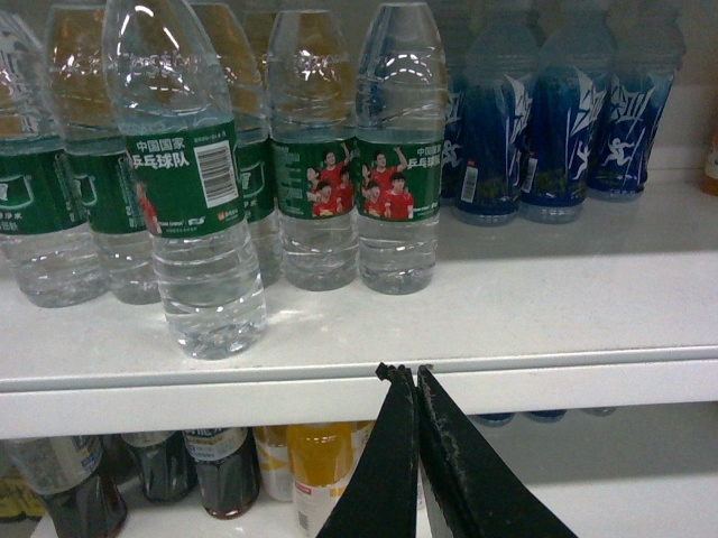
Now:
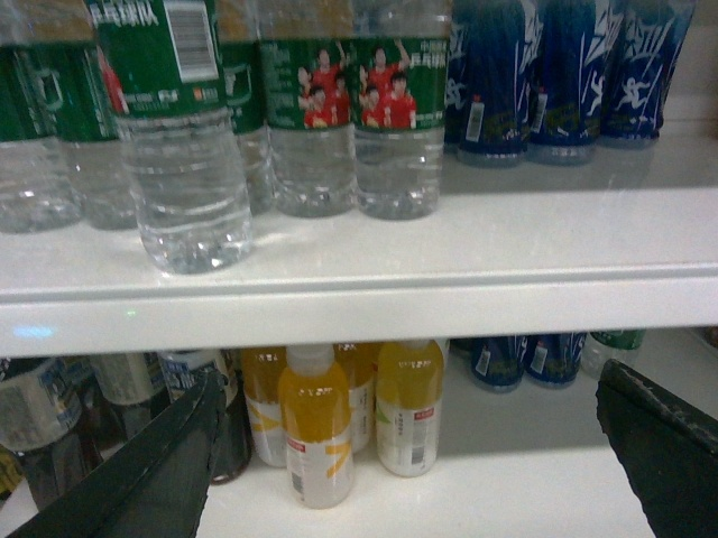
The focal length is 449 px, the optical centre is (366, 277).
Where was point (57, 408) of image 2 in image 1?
[82, 454]
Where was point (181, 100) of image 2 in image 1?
[206, 222]
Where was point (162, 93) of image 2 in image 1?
[191, 220]
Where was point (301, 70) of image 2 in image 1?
[309, 170]
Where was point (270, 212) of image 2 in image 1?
[280, 282]
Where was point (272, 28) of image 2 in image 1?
[283, 133]
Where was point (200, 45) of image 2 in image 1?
[223, 174]
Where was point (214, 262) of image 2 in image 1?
[233, 348]
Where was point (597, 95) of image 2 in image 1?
[583, 162]
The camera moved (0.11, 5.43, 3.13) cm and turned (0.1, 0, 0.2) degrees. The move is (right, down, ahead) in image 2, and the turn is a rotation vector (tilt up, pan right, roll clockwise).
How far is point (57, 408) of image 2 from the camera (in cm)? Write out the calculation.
In image 1: (82, 454)
Lens distortion: small
Without the rotation = (82, 454) rotated by (-0.1, 0, -0.2) degrees = (82, 456)
Parallax in y = 456 - 408 = 48 px
Pixels from centre = 456 - 277 = 179 px
Depth = (focal length * move down - pixels from centre * move ahead) / parallax = (449 * 5.43 - 179 * 3.13) / 48 = (2438.07 - 560.27) / 48 = 1877.8 / 48 = 39.1 cm
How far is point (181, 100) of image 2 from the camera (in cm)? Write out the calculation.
In image 1: (206, 222)
Lens distortion: small
Without the rotation = (206, 222) rotated by (-0.1, 0, -0.2) degrees = (206, 223)
Parallax in y = 223 - 100 = 123 px
Pixels from centre = 223 - 277 = -54 px
Depth = (focal length * move down - pixels from centre * move ahead) / parallax = (449 * 5.43 - (-54) * 3.13) / 123 = (2438.07 - (-169.02)) / 123 = 2607.09 / 123 = 21.2 cm
